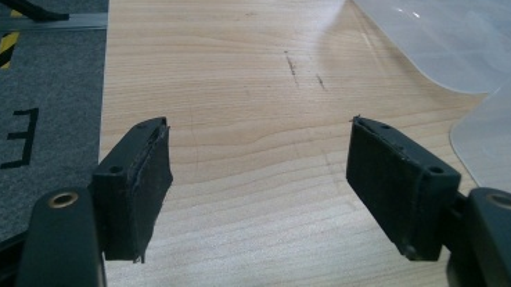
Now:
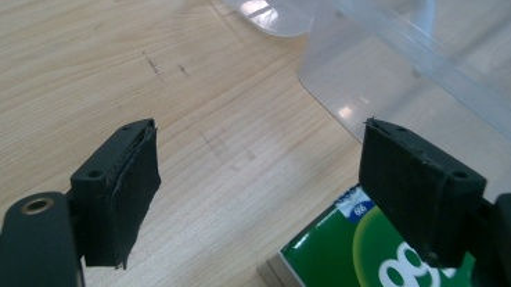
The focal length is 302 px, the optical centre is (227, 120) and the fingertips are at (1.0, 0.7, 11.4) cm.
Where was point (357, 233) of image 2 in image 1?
out of view
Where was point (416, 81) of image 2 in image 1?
out of view
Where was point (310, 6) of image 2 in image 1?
[489, 74]
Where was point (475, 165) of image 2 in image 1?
out of view
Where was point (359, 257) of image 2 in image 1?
out of view
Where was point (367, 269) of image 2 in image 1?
out of view
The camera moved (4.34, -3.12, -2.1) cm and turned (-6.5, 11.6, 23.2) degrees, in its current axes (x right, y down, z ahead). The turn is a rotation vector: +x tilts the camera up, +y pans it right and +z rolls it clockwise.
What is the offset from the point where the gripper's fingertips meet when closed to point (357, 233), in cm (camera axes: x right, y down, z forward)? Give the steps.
In image 1: out of view, so can't triangulate
Depth ≈ 12.8 cm
Right of the camera = (x − centre x) × depth / focal length = (357 − 227) × 12.8 / 302 = 5.5 cm
Down from the camera = (y − centre y) × depth / focal length = (233 − 120) × 12.8 / 302 = 4.8 cm
Offset = (right, down, depth) − fingertips = (5.5, 4.8, 12.8) − (1.0, 0.7, 11.4) = (4.5, 4.1, 1.4) cm
Between the fingers? no
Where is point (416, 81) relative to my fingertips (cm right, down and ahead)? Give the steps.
In image 1: out of view, so can't triangulate
Depth ≈ 17.7 cm
Right of the camera ≈ 11.2 cm
Down from the camera ≈ -2.4 cm
Offset = (right, down, depth) − fingertips = (11.2, -2.4, 17.7) − (1.0, 0.7, 11.4) = (10.2, -3.1, 6.3) cm
Between the fingers? no
